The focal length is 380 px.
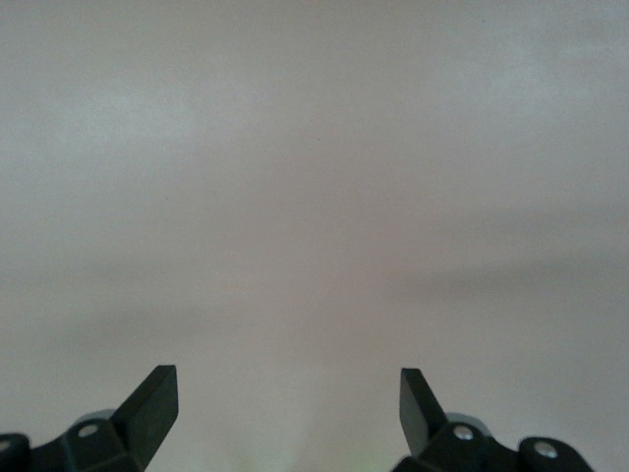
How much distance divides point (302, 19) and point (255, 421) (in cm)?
58.9

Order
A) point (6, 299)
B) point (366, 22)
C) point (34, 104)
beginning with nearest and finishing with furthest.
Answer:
point (366, 22) → point (34, 104) → point (6, 299)

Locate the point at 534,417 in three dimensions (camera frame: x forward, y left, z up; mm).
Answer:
(580, -335, -277)

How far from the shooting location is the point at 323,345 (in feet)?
1.873

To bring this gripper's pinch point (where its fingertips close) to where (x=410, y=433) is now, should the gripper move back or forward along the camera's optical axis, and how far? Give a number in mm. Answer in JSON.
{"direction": "back", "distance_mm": 35}

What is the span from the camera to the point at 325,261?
0.540m

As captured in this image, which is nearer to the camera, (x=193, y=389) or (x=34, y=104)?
(x=34, y=104)

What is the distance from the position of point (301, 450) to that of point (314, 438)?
3.4cm

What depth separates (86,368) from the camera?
0.601m

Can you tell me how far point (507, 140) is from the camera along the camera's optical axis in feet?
1.607

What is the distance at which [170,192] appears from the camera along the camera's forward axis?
20.81 inches

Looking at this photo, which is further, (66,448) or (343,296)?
(343,296)

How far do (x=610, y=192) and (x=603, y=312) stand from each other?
172 mm

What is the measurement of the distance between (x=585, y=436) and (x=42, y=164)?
2.949 ft

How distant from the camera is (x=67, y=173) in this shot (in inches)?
20.84

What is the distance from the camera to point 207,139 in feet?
1.670

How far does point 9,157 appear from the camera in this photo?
0.528m

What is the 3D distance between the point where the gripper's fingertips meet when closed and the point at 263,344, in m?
0.430

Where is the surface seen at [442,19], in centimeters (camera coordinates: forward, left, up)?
(46.1, -15.4, 26.7)

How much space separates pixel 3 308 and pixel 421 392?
694 millimetres

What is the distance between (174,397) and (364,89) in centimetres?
43.5

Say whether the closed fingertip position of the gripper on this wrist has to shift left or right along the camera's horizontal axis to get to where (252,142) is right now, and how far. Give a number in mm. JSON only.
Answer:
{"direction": "left", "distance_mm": 76}

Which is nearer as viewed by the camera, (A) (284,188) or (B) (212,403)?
(A) (284,188)

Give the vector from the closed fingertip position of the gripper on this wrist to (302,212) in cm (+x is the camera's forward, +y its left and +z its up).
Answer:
(36.2, 0.9, 9.4)

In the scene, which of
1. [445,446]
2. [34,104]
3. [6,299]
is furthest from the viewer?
[6,299]

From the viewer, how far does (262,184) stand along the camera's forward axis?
20.45 inches

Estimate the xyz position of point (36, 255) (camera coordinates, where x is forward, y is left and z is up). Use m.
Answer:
(0.560, 0.416, -0.026)
